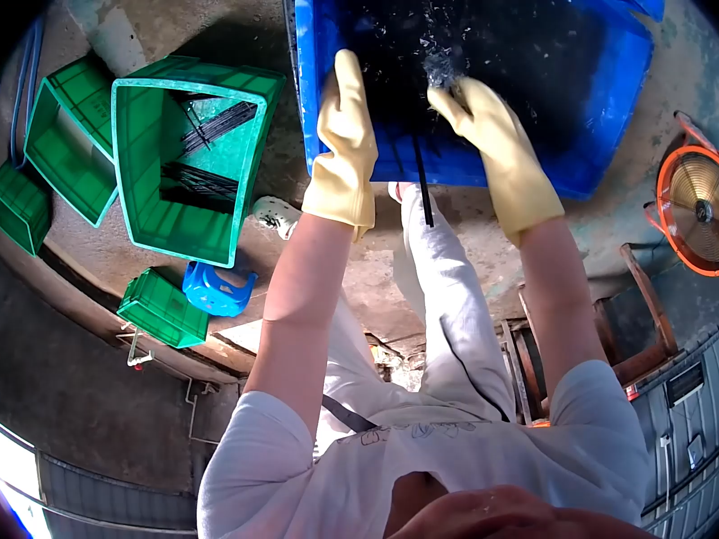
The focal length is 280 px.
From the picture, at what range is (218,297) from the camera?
3.629 feet

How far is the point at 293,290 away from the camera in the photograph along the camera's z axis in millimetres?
273

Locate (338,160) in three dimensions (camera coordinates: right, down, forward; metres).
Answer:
(-0.023, -0.113, 0.270)

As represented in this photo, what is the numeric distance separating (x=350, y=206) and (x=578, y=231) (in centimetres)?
116.9

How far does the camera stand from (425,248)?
1.910ft

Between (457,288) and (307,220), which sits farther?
(457,288)

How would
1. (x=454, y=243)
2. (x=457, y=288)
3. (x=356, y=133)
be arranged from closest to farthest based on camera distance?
1. (x=356, y=133)
2. (x=457, y=288)
3. (x=454, y=243)

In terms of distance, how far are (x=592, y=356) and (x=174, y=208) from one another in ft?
3.448

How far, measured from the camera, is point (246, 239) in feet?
3.498

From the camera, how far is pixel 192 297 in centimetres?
108.0

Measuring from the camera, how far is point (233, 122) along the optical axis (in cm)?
59.9

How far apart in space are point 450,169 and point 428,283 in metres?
0.256

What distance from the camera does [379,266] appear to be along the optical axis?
113.9 centimetres

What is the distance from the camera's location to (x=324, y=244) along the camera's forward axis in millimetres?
287

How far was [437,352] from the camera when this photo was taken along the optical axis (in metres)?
0.485

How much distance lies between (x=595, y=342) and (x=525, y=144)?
0.774 feet

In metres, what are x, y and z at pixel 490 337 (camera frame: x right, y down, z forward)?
(0.230, 0.120, 0.437)

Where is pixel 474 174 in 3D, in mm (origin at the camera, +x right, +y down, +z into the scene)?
(158, -133, 345)

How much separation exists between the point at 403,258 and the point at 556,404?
1.693 feet

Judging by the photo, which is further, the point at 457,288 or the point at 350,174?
the point at 457,288

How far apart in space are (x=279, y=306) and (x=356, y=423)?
0.611 feet

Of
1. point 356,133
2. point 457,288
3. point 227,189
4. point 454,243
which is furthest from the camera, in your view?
point 227,189
